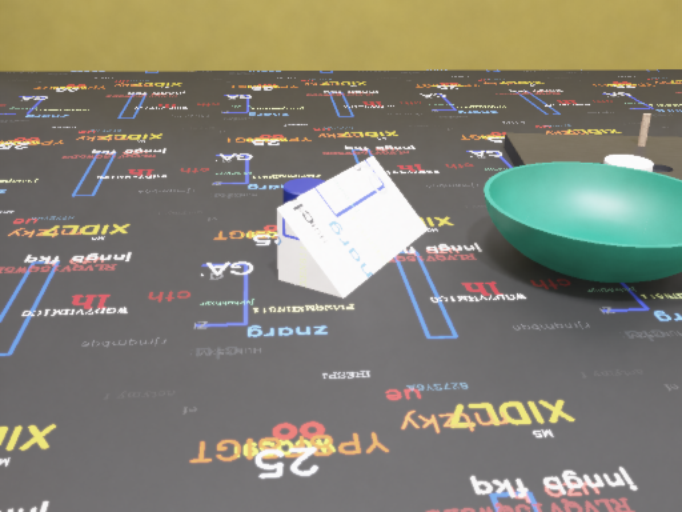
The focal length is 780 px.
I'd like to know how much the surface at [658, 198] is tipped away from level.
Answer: 61 deg
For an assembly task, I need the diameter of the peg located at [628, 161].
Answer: 3 cm
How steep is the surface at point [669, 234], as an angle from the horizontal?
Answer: 38 deg
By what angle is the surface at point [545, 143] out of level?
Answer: 0 deg
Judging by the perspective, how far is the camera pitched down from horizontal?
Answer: 25 deg
